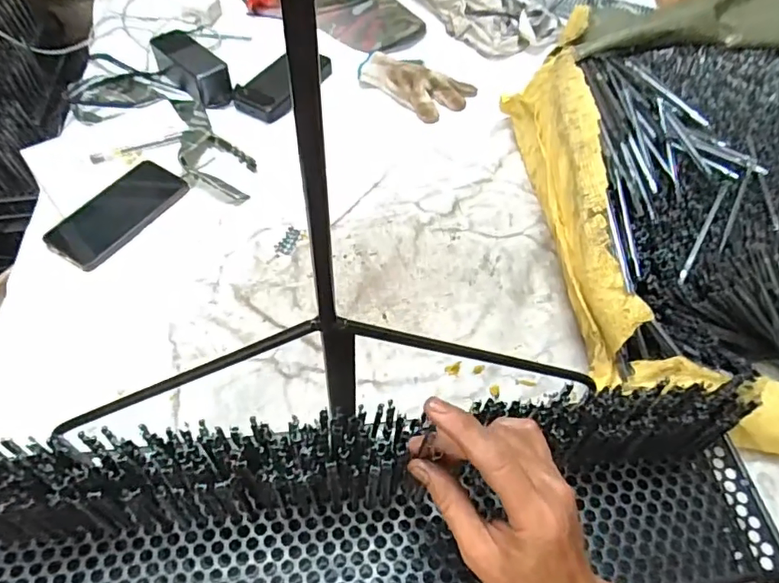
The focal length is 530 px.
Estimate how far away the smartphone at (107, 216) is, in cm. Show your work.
Edges: (62, 256), (171, 172)
True span across the view ≈ 16.7 cm
Span in pixels = √((171 - 62)² + (256 - 172)²) = 138 px
Depth = focal length · true span / span in pixels = 530 · 16.7 / 138 = 64.1 cm
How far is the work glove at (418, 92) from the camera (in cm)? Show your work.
Edges: (361, 65), (464, 108)
True span across the view ≈ 16.8 cm
Span in pixels = √((464 - 361)² + (108 - 65)²) = 112 px
Depth = focal length · true span / span in pixels = 530 · 16.8 / 112 = 79.5 cm
